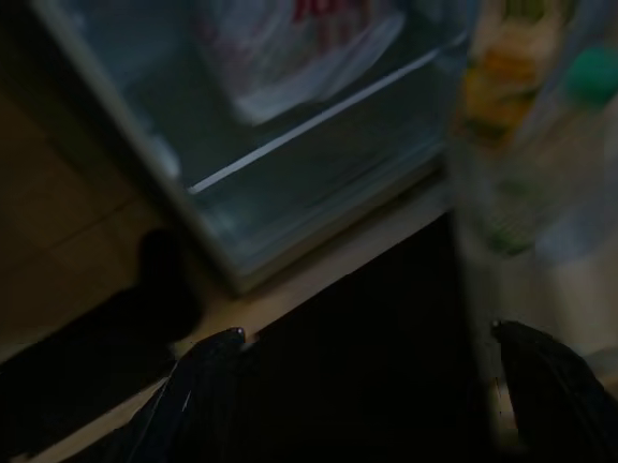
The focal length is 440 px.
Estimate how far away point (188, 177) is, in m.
0.495
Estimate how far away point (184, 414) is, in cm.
7.2
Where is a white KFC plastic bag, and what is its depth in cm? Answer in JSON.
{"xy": [280, 54], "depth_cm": 47.7}
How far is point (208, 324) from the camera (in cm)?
69.4
